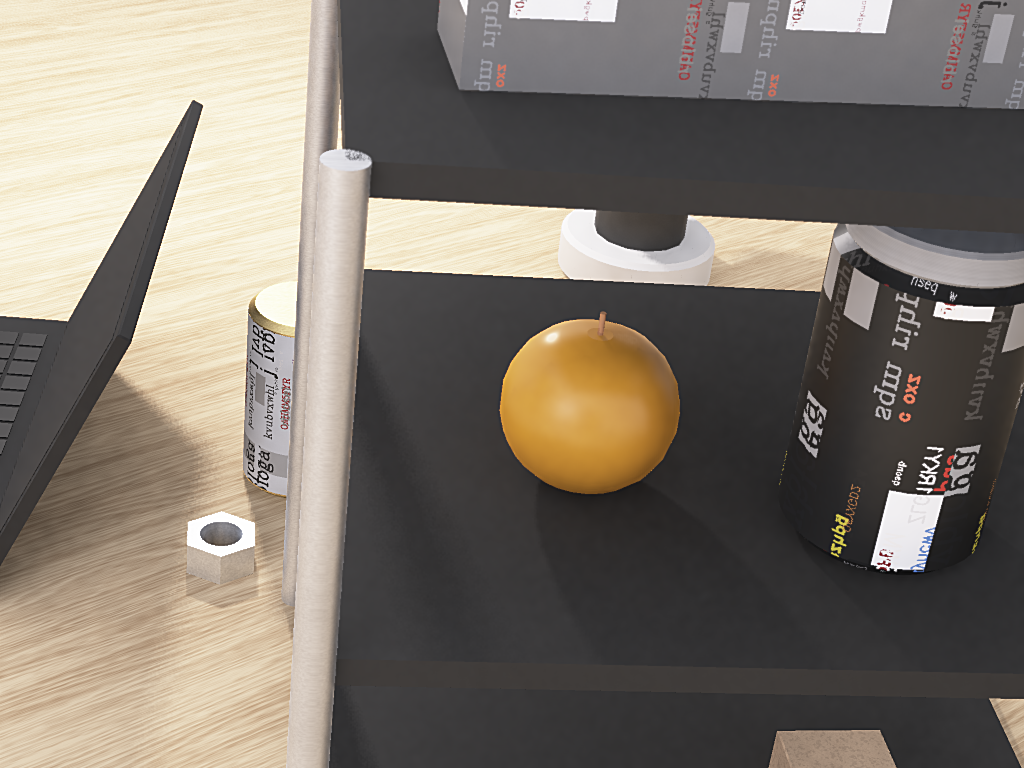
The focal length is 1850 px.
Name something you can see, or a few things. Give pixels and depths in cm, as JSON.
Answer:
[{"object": "nut", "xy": [220, 548], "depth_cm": 106.2}]

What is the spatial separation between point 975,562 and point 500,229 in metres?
0.77

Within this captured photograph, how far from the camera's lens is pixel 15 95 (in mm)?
1633

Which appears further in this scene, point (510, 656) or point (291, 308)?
point (291, 308)

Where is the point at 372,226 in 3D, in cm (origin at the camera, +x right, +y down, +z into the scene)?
(-11.2, -12.6, 148.4)

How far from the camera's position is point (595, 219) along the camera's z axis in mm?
1444

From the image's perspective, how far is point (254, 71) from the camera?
1.74 m

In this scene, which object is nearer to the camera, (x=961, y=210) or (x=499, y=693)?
(x=961, y=210)

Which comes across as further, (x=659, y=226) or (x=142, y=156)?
(x=142, y=156)

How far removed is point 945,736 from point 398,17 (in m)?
0.52

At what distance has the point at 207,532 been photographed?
42.69 inches

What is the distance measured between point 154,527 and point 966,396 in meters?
0.56

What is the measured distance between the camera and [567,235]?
4.699 feet

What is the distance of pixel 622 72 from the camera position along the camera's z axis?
2.129 ft

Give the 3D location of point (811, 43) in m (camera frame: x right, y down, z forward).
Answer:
(0.106, -0.121, 0.655)

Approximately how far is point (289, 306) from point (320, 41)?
0.26m

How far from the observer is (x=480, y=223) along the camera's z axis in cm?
150.9

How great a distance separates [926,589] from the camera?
76.5 cm
